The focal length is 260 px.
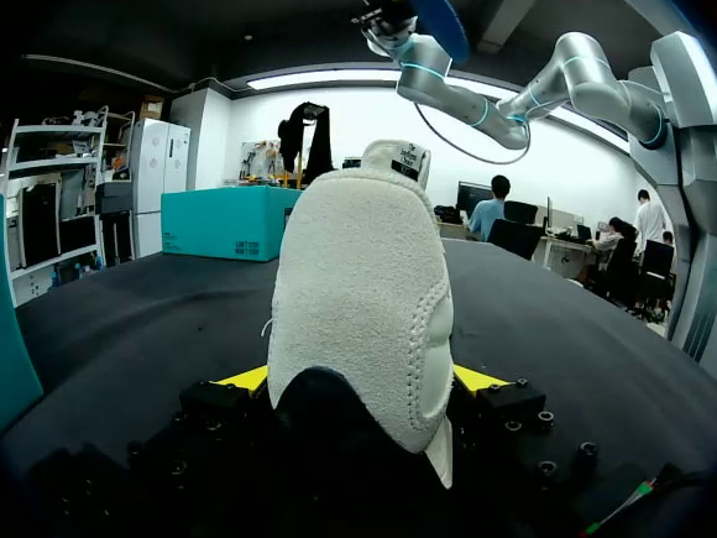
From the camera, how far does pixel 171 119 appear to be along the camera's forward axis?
2.66 metres

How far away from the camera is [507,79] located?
7.145 feet

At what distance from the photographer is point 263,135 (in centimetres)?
316.7

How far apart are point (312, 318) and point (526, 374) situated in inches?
7.37

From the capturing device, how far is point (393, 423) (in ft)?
0.20

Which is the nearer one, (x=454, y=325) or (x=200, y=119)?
(x=454, y=325)

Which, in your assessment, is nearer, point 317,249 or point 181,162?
point 317,249

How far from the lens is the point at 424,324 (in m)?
0.06

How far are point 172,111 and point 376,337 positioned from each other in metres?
4.49

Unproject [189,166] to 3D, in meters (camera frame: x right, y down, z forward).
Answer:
(-2.246, -1.353, 2.741)

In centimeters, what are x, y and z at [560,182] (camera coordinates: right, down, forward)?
(281.8, -121.5, 269.4)

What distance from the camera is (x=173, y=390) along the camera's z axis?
0.408ft

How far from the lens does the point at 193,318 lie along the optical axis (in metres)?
0.22

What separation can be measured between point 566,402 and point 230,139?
14.013 feet

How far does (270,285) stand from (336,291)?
0.997 ft

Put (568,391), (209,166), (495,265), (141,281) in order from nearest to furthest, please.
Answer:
1. (568,391)
2. (141,281)
3. (495,265)
4. (209,166)

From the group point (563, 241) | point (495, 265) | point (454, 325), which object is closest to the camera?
point (454, 325)

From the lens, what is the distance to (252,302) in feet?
0.92

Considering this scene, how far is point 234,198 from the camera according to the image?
435 millimetres

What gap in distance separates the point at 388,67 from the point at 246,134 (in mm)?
2180

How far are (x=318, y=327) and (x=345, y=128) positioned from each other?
3.45m

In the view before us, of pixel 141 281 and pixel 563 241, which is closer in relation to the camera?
pixel 141 281

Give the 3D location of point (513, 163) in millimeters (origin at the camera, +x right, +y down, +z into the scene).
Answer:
(2013, -1373, 2769)
